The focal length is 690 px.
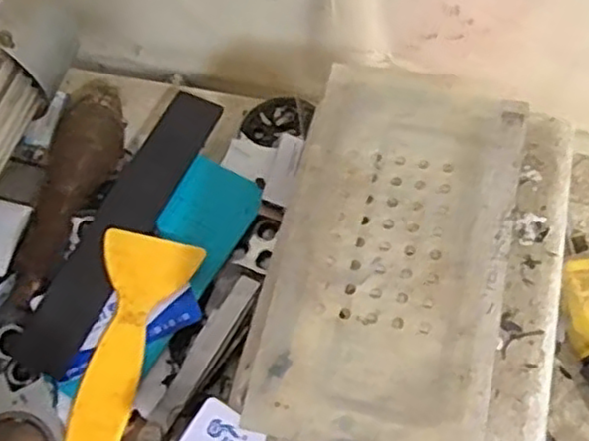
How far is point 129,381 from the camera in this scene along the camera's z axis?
0.377 m

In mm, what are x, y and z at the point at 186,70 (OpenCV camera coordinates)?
(-89, -125, 573)

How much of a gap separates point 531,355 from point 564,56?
0.765ft

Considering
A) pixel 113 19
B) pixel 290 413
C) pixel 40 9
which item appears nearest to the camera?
pixel 290 413

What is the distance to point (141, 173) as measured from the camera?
429mm

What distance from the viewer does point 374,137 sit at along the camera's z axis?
30.0cm

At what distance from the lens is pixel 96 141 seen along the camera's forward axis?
1.429 feet

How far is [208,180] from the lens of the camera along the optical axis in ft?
1.406

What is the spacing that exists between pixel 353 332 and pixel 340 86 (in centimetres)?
11.2

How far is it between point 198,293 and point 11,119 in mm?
143

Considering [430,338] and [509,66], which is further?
[509,66]

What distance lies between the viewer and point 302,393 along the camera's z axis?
25.4 centimetres

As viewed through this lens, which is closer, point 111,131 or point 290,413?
point 290,413

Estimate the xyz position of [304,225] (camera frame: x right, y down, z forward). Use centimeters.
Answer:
(0.4, 0.2, 28.4)

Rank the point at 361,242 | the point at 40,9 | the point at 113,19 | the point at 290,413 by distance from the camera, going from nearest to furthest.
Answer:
the point at 290,413
the point at 361,242
the point at 40,9
the point at 113,19

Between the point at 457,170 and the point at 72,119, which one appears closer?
the point at 457,170

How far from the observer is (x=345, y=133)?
0.301m

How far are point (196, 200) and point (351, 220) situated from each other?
16.5cm

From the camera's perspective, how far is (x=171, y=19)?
0.533 meters

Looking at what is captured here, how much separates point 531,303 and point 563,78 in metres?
0.218

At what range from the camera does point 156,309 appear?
0.390m

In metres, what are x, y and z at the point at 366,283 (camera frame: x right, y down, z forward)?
(0.028, 0.025, 0.269)

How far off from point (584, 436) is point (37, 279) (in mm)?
313
